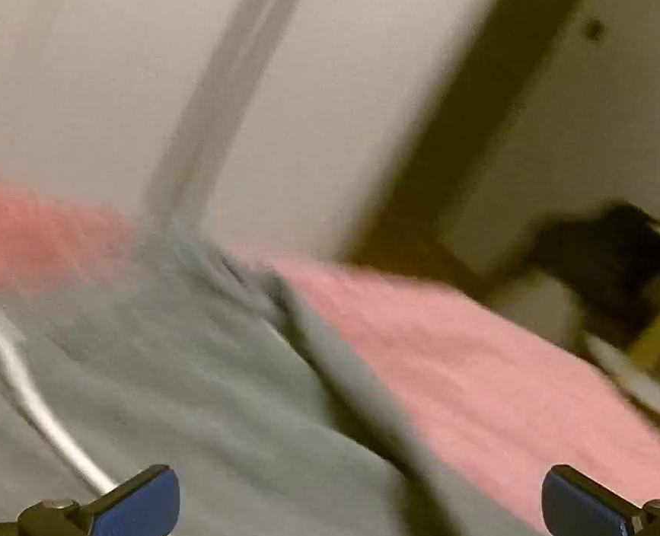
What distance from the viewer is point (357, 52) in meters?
1.199

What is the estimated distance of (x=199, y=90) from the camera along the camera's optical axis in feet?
3.580

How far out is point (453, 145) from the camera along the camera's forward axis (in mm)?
2680

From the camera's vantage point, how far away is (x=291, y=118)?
1.219 meters

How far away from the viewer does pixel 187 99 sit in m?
1.089

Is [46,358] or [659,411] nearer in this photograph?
[46,358]

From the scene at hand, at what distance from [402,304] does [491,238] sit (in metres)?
2.060

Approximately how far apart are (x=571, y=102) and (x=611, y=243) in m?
0.793

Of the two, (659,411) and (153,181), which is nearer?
(153,181)

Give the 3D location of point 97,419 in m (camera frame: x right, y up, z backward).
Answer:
(-0.096, -0.060, -0.214)

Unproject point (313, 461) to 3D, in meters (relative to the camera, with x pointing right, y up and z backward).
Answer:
(-0.009, -0.093, -0.263)

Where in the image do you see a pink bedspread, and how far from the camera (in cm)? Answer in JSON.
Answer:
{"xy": [477, 375], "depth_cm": 43.3}

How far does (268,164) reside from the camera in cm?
125.7

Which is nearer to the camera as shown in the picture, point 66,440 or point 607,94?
point 66,440

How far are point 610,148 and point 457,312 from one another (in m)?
1.859

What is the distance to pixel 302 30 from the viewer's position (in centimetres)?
110.8

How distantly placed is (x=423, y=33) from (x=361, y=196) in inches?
17.40

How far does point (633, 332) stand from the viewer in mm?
1603
